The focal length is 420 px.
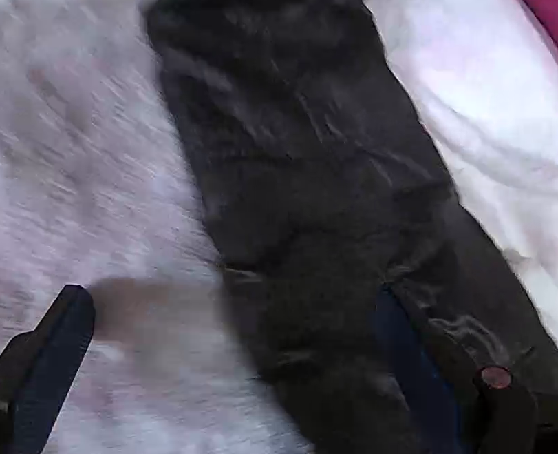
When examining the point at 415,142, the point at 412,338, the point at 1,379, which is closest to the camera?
the point at 1,379

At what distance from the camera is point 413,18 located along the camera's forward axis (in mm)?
309

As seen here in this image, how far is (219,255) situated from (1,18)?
128 millimetres

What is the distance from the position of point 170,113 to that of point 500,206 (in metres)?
0.289

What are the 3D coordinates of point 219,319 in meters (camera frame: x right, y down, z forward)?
(-0.020, 0.032, 0.143)

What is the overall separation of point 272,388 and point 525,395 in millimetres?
89

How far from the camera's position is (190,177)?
0.506 feet

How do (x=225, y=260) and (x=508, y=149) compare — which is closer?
(x=225, y=260)

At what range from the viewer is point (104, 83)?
5.71 inches

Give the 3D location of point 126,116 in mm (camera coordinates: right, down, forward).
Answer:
(-56, -41, 147)

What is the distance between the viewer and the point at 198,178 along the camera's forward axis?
0.505ft

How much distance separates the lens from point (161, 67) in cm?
16.1

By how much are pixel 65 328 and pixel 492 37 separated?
384 millimetres

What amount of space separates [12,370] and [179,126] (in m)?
0.112

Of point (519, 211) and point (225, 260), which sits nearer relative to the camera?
point (225, 260)

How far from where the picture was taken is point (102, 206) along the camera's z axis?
0.431 ft

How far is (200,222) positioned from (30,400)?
0.302 ft

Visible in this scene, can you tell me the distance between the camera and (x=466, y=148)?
12.67 inches

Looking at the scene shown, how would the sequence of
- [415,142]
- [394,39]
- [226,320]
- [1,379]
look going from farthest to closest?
[394,39] → [415,142] → [226,320] → [1,379]

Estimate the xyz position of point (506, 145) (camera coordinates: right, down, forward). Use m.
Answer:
(0.205, -0.066, 0.333)

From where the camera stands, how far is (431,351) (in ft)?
0.299

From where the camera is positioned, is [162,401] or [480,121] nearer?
[162,401]

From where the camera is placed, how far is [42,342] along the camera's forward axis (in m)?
0.083
